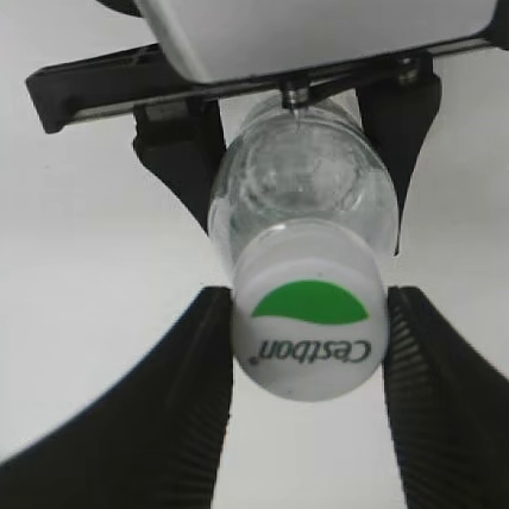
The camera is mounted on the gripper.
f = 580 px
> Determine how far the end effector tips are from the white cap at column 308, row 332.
0.4 inches
